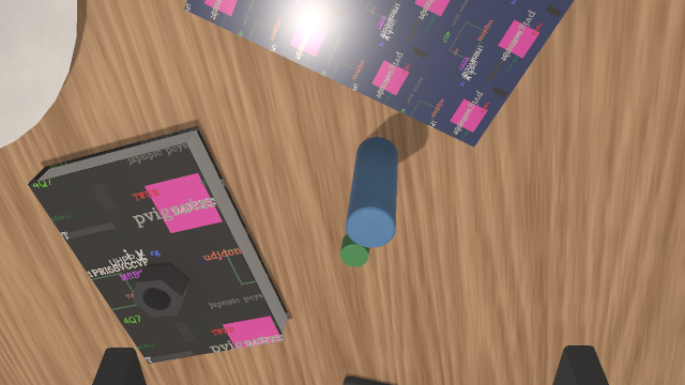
the book seen at x=163, y=226 lateral displacement relative to the gripper:
Left 5 inches.
point x=275, y=119 distance from fingertips:
11 inches.
TCP approach distance the cap:
9 inches.
the cylinder horizontal side vs hand:
Right.
